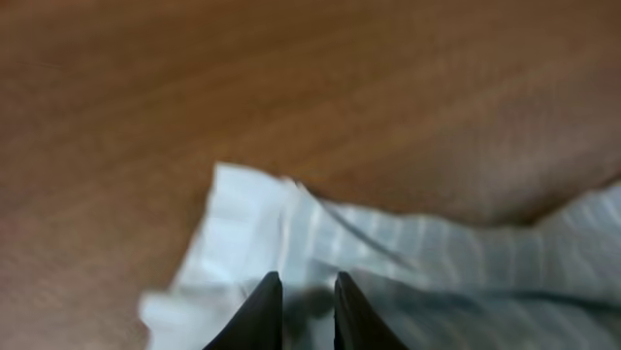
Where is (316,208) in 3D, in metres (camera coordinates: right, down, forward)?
(0.003, 0.014, 0.139)

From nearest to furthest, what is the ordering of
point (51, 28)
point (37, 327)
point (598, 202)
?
point (37, 327) < point (598, 202) < point (51, 28)

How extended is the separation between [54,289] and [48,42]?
13.5 cm

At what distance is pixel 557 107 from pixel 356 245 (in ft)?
0.45

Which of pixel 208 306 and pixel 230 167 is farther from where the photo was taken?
pixel 230 167

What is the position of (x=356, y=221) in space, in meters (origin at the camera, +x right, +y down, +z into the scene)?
(0.020, 0.020, 0.137)

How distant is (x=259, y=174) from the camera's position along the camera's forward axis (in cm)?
14.7

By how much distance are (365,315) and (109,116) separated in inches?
6.10

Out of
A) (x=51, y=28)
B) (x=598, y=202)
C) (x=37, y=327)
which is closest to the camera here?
(x=37, y=327)

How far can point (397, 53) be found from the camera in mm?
179

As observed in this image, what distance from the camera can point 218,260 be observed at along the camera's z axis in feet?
0.43

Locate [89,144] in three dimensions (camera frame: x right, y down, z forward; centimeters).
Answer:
(-10.6, -1.5, 14.9)

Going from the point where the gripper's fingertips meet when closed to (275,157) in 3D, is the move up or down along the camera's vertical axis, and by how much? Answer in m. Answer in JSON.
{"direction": "up", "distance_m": 0.042}

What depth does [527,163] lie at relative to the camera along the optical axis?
15.4 centimetres

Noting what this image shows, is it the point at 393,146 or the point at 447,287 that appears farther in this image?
the point at 393,146

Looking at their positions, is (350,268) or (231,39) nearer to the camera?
(350,268)

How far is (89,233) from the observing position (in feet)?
0.44

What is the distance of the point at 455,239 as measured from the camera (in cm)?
13.5

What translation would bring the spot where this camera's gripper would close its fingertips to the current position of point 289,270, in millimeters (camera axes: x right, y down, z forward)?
(-8, 6, 35)

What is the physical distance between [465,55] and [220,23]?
0.14 metres

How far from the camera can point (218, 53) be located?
0.569ft

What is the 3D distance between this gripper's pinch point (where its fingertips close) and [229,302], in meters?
0.05

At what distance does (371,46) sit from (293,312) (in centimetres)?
14.6

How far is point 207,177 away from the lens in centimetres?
14.5

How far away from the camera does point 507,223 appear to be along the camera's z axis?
5.60 inches

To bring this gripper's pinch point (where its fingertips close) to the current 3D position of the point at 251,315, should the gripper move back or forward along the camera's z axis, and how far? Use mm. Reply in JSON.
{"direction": "back", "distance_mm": 28}

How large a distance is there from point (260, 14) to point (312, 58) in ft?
0.15
